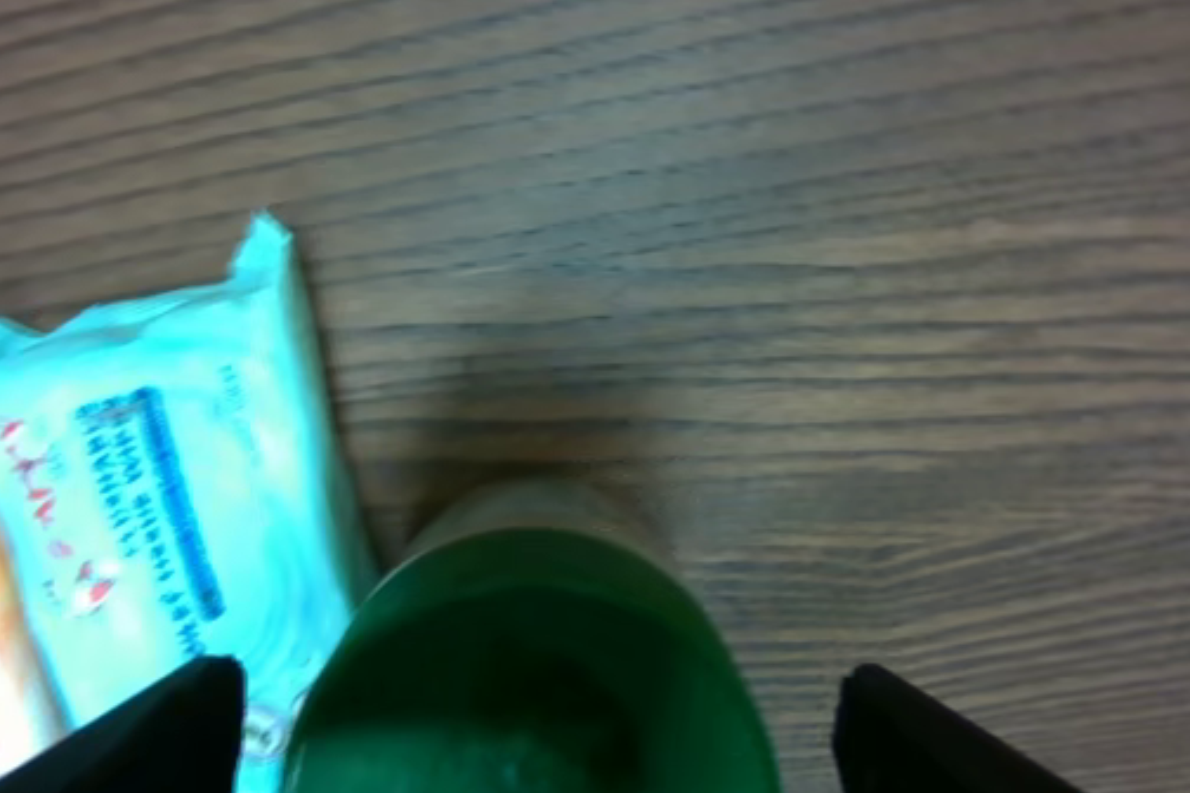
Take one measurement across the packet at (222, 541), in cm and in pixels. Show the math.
Physical size: about 6.9 cm
Opposite edges: (28, 607), (352, 498)
Size in pixels = sqrt((352 - 28)^2 + (607 - 498)^2) = 342 px
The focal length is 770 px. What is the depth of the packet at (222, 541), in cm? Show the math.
Distance = focal length * physical size / size in pixels = 770 * 6.9 / 342 = 15.5 cm
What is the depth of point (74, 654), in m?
0.158
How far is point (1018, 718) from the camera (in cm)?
18.2
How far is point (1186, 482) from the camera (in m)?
0.178
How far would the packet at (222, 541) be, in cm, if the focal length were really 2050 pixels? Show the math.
Distance = focal length * physical size / size in pixels = 2050 * 6.9 / 342 = 41.4 cm
